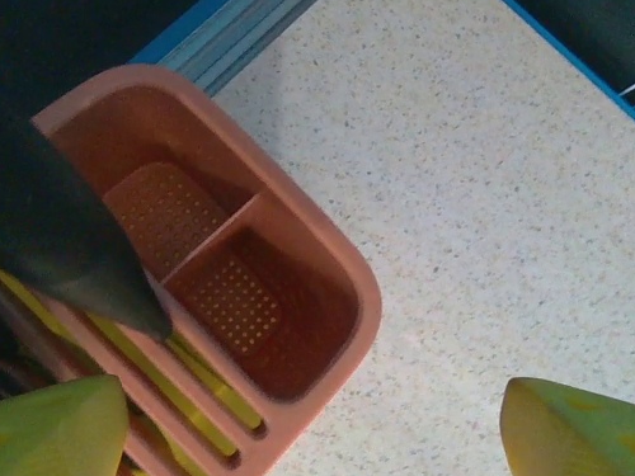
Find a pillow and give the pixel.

I can't find the pillow in this picture.

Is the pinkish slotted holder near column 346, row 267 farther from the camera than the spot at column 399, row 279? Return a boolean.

False

